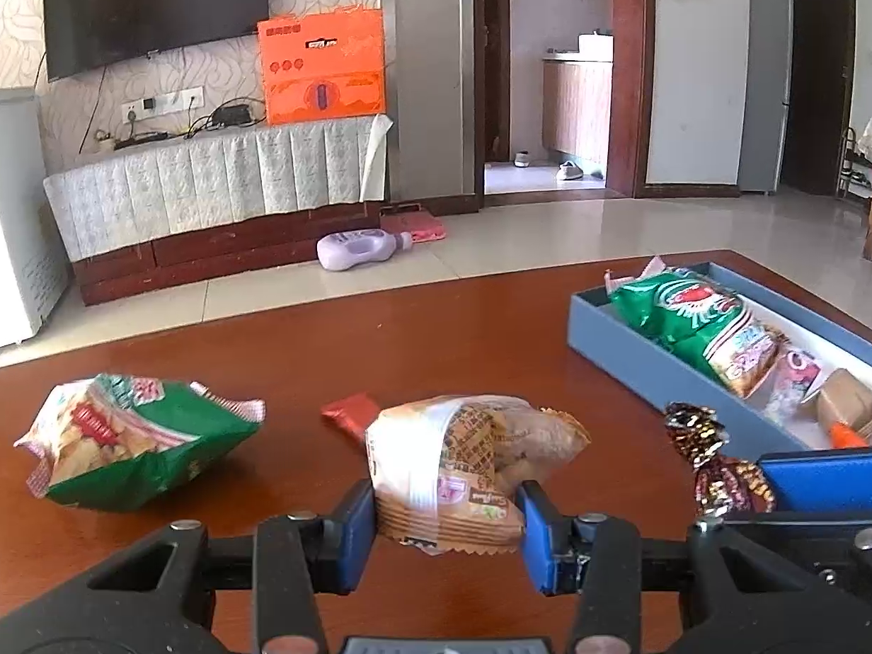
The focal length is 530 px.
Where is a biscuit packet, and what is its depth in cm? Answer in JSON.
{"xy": [459, 463], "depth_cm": 13.3}
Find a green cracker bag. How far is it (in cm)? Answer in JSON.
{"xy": [690, 320], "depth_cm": 31.1}
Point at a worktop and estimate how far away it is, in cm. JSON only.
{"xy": [279, 342], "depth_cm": 39.7}
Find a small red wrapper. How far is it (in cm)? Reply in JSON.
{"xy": [350, 414], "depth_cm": 30.9}
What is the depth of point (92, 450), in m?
0.21
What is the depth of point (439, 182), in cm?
224.7
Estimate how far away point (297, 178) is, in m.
1.66
